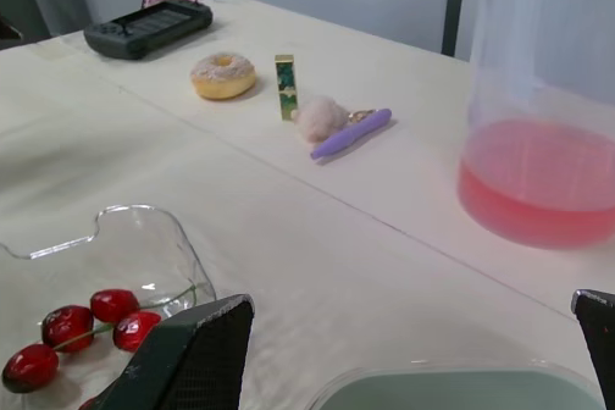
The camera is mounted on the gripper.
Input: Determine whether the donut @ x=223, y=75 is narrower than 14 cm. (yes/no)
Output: Yes
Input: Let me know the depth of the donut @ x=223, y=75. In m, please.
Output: 0.599 m
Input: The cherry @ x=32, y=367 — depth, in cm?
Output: 29.4 cm
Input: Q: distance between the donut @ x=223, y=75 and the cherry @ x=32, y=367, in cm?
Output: 43.4 cm
